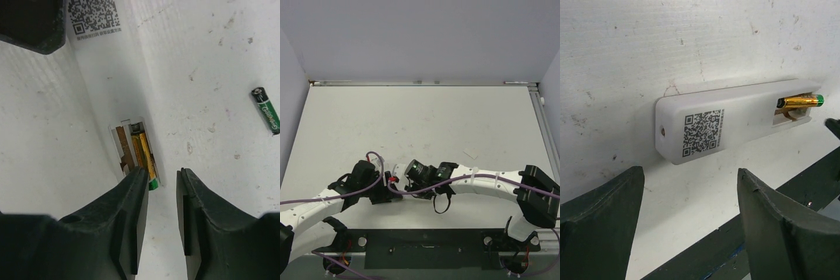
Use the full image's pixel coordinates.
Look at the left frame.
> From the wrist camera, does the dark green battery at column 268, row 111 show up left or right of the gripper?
right
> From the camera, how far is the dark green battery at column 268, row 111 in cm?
19.8
